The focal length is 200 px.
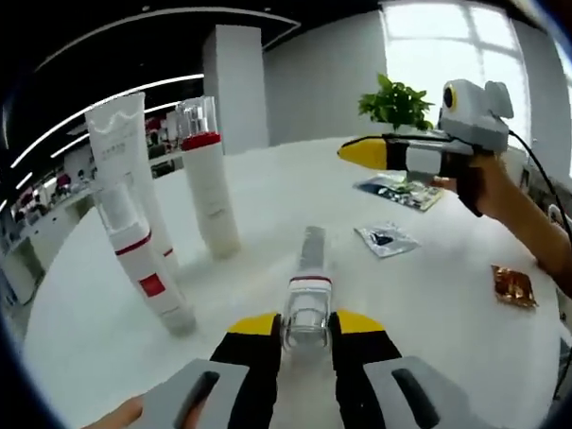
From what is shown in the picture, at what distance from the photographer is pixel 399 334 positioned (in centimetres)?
10.6

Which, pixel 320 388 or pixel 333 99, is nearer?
pixel 320 388

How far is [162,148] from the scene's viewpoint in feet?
10.73

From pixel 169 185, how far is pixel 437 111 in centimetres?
247.2

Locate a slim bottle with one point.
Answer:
(308, 285)

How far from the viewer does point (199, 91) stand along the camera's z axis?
4038mm

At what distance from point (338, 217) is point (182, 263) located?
20.9cm

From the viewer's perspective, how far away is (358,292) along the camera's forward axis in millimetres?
150

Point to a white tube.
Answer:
(121, 167)

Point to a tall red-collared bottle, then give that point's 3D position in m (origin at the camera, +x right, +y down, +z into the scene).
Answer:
(209, 196), at (-0.076, -0.019, 0.189)

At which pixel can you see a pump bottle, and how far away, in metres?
[145, 271], 0.100 metres

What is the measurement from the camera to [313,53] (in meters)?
2.33

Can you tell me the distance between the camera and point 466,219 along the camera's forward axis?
8.60 inches

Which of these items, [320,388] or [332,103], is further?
[332,103]

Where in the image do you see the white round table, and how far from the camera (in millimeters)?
(272, 219), 282 millimeters

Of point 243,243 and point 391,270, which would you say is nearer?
point 391,270

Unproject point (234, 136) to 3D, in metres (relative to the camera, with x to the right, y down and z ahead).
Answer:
(-0.705, -1.060, 2.532)

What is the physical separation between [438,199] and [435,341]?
29.1cm

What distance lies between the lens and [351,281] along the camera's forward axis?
6.41 inches

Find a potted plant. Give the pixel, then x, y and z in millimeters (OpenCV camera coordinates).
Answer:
(397, 101), at (484, -513, 690)

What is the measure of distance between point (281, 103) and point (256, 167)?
3.24 meters

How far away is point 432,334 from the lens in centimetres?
9.5

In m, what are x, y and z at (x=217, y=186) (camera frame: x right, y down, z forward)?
(-0.068, -0.028, 0.190)
